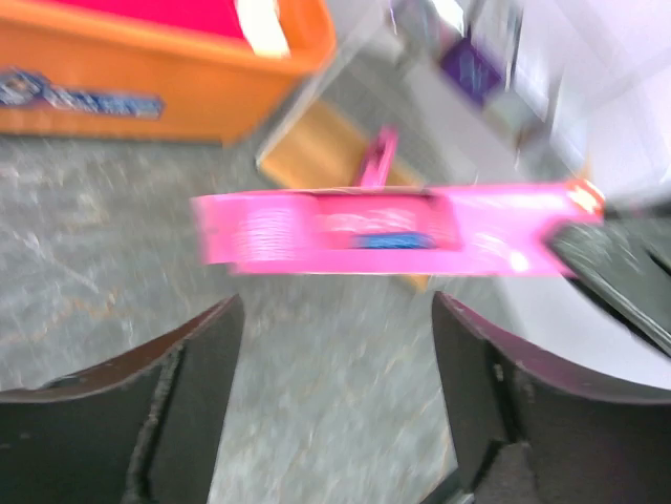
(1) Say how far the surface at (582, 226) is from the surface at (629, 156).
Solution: ~56.8 cm
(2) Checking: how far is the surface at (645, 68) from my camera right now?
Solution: ~57.7 cm
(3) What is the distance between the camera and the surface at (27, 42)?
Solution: ~25.5 cm
